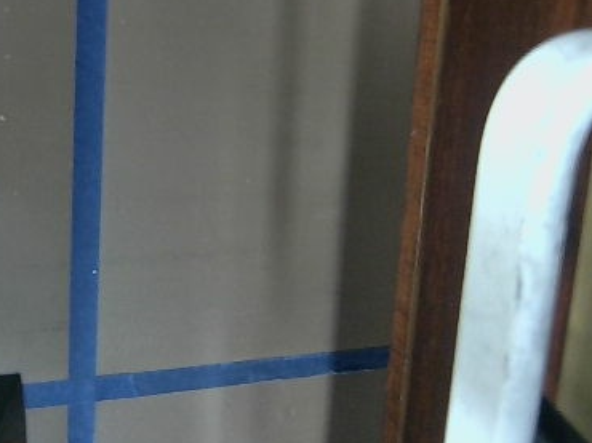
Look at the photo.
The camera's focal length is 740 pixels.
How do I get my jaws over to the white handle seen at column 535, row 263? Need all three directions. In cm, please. right: 4.7 cm, up: 3.7 cm, back: 3.0 cm
